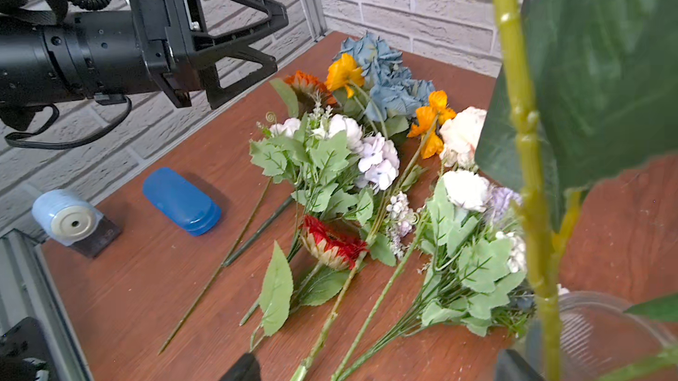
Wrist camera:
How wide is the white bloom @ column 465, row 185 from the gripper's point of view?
4.3 cm
